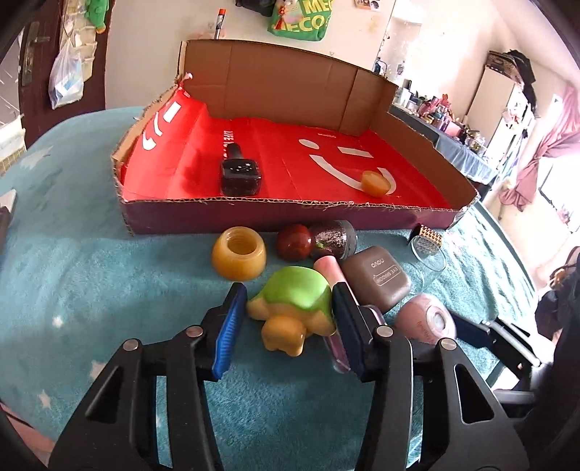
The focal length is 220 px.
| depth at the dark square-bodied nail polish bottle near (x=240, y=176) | 0.178 metres. |
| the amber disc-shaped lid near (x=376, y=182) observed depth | 0.238 metres. |
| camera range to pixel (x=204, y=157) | 0.220 metres. |
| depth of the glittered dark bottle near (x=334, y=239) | 0.155 metres. |
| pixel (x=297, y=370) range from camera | 0.104 metres. |
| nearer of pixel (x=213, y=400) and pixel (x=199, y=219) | Pixel (x=213, y=400). |
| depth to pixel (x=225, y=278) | 0.135 metres. |
